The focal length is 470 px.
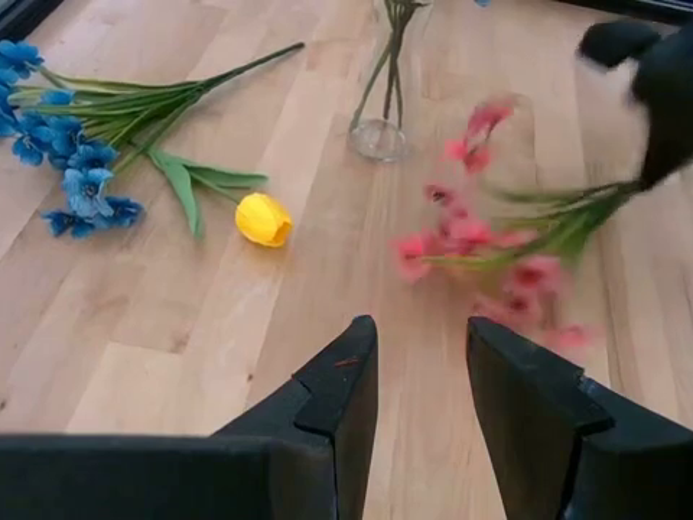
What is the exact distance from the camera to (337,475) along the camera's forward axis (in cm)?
6.0

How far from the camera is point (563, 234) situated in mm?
353

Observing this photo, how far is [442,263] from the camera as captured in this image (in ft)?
1.161

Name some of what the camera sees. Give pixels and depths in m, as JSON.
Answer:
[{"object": "blue sprig", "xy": [58, 145], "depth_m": 0.346}, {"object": "yellow bud", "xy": [262, 218], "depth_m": 0.328}]

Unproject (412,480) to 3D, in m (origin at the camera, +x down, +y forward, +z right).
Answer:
(0.130, 0.272, 0.039)

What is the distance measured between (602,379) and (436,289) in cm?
13.0

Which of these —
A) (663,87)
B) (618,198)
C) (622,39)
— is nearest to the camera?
(663,87)

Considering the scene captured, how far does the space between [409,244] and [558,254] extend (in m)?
0.117

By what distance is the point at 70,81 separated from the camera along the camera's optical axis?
0.418 metres

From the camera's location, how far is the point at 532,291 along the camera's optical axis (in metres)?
0.345

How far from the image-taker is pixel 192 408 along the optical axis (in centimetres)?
28.9

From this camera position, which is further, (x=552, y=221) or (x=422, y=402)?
(x=552, y=221)

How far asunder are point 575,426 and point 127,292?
322mm

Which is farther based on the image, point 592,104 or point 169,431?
point 592,104

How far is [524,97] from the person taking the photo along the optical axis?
1.530ft

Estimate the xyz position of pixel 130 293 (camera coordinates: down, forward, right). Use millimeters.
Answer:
(23, 327, -146)

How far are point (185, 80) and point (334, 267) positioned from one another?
0.798ft

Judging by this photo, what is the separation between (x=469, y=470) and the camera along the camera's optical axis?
0.276m
